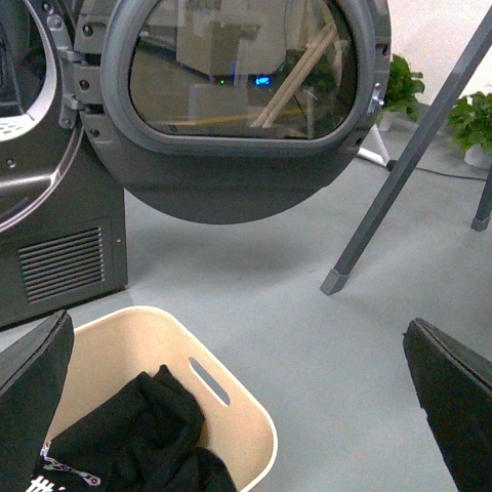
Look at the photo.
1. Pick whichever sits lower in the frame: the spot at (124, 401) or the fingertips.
the spot at (124, 401)
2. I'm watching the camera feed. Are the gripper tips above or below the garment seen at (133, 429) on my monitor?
above
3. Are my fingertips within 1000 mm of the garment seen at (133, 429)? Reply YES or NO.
YES
